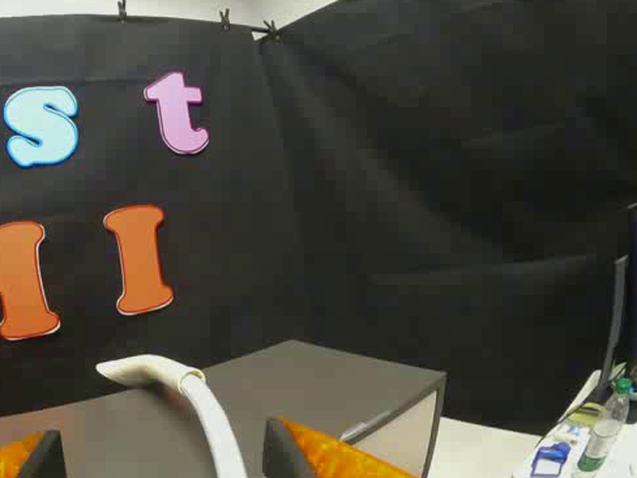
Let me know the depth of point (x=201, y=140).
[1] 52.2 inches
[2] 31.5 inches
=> [1] 52.2 inches
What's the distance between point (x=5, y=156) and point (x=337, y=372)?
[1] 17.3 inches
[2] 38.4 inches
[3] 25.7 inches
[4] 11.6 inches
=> [2] 38.4 inches
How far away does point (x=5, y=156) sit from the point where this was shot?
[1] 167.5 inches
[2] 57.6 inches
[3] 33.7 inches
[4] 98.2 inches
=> [3] 33.7 inches
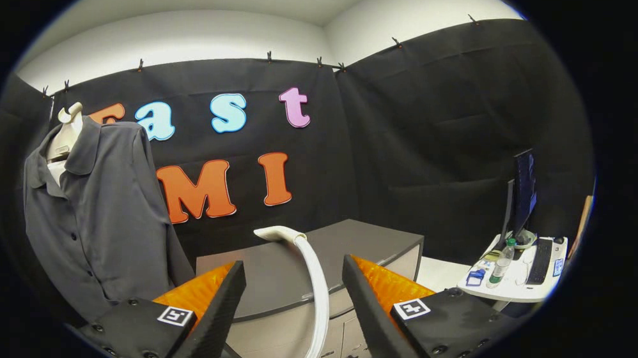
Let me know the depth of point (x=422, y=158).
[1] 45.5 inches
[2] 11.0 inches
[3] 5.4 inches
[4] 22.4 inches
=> [1] 45.5 inches
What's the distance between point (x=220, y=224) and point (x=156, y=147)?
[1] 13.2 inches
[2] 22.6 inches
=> [2] 22.6 inches
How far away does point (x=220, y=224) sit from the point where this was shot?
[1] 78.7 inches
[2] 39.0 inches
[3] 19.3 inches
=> [2] 39.0 inches
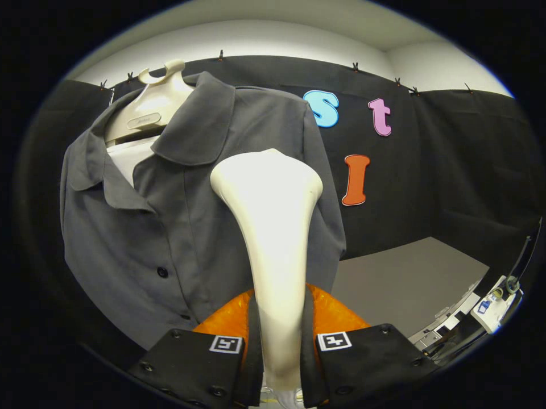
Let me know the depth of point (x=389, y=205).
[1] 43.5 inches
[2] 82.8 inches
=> [1] 43.5 inches
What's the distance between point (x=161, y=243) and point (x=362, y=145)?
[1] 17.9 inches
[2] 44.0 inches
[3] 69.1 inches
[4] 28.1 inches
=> [2] 44.0 inches
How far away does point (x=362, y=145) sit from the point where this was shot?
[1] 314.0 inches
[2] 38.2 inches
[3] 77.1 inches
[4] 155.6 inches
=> [2] 38.2 inches
